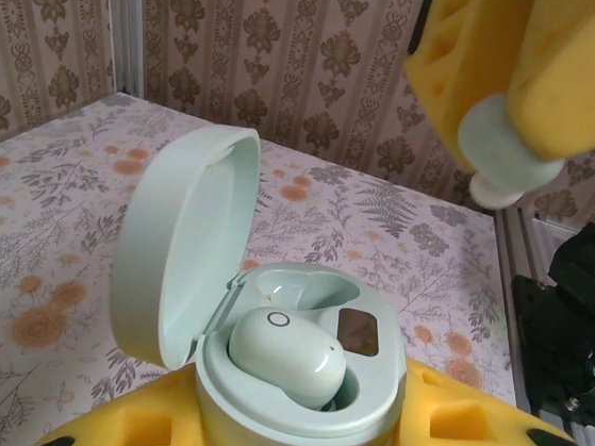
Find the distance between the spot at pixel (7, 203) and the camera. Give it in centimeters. The camera is 47.4 centimeters from the spot at pixel (7, 203).
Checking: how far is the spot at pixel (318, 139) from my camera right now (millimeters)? Depth: 775 millimeters.
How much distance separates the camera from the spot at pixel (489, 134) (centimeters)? 8.0 centimeters from the camera.
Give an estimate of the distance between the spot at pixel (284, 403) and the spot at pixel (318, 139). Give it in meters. Straight line: 0.736 meters.
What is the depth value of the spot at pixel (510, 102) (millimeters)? It's about 75 millimeters away.
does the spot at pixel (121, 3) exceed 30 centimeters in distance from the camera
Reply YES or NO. YES
